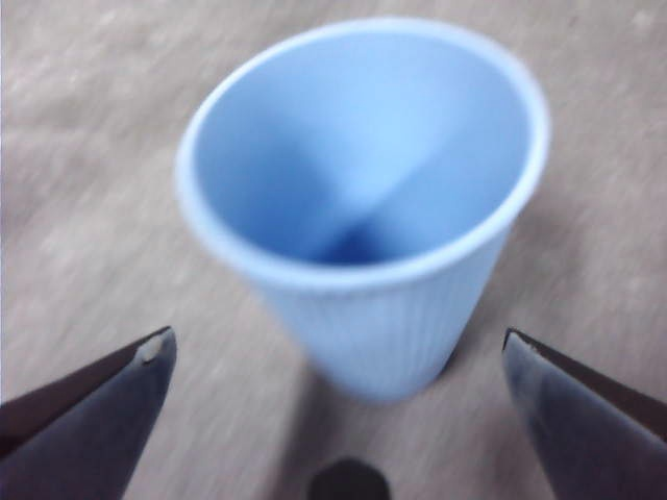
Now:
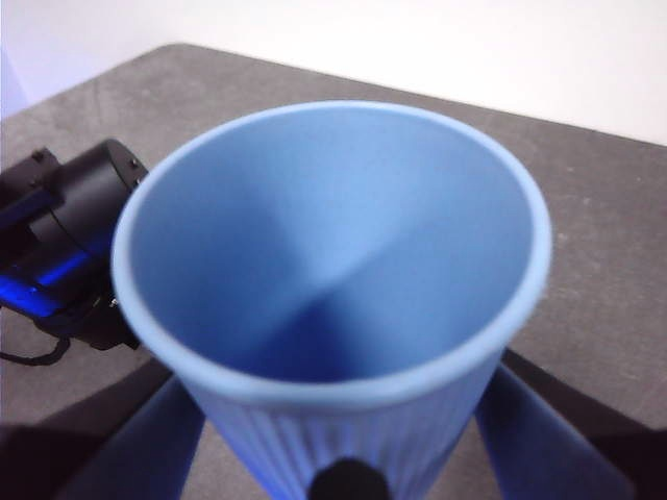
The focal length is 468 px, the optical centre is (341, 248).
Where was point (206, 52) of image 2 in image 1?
out of view
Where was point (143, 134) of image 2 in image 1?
out of view
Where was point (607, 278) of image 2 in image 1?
out of view
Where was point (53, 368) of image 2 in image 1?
out of view
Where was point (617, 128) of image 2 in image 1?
out of view
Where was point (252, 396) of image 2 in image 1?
moved
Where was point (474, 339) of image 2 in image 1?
on the gripper
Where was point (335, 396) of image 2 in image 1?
moved
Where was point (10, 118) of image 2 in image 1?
out of view
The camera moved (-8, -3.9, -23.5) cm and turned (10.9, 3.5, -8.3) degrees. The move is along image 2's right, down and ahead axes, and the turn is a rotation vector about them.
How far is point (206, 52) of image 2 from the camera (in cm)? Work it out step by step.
In image 1: out of view, so can't triangulate
Estimated depth ≈ 94.4 cm
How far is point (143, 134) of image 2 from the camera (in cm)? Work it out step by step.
In image 1: out of view, so can't triangulate
Estimated depth ≈ 71.5 cm
